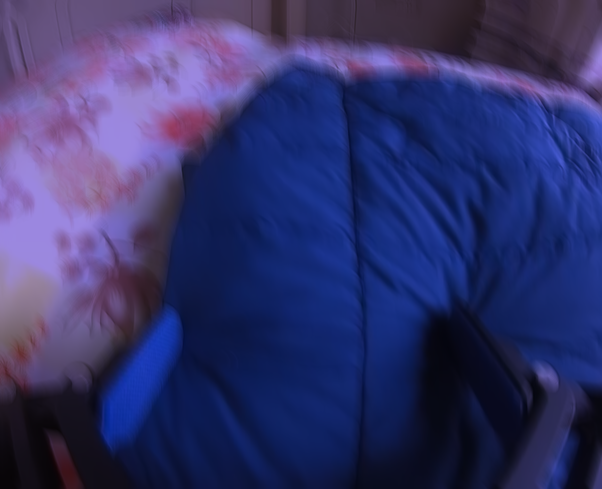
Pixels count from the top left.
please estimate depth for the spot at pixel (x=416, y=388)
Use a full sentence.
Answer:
The spot at pixel (x=416, y=388) is at a depth of 9 centimetres.
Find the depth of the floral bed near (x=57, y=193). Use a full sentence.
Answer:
Seen from the camera, the floral bed near (x=57, y=193) lies at a depth of 18 centimetres.
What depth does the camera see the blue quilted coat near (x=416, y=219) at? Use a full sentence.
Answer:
The range from the camera to the blue quilted coat near (x=416, y=219) is 12 centimetres.
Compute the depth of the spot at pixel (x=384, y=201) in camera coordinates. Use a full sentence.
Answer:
Seen from the camera, the spot at pixel (x=384, y=201) lies at a depth of 13 centimetres.
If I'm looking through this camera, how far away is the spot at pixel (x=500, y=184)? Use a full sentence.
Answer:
The camera depth at the spot at pixel (x=500, y=184) is 13 centimetres.
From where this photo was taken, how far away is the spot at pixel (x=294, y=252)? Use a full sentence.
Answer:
Relative to the camera, the spot at pixel (x=294, y=252) sits at a depth of 12 centimetres.
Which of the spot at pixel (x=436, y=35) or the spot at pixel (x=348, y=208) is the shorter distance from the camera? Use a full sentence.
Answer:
When the spot at pixel (x=436, y=35) and the spot at pixel (x=348, y=208) are compared by distance to the camera, the closer is the spot at pixel (x=348, y=208).
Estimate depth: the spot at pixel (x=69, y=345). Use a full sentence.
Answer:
From the viewpoint of this photo, the spot at pixel (x=69, y=345) is 13 centimetres away.
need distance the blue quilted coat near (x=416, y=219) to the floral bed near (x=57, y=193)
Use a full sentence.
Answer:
The direct distance between the blue quilted coat near (x=416, y=219) and the floral bed near (x=57, y=193) works out to 23 centimetres.
